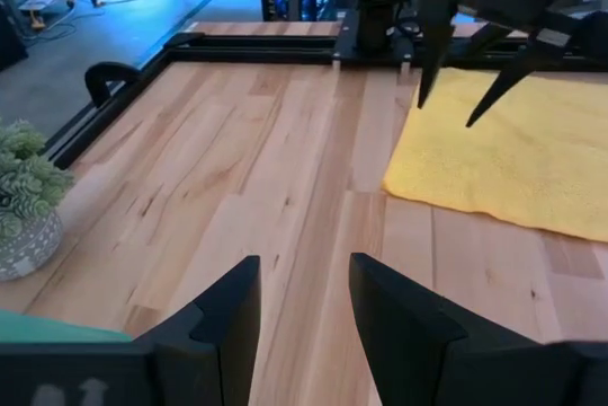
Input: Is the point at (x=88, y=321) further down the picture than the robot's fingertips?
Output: Yes
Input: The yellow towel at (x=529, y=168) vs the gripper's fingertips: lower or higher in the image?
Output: Higher
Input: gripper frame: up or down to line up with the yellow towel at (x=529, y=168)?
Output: Down
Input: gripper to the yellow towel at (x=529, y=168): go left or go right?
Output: Right
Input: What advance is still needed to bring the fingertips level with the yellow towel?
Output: About 0.286 m
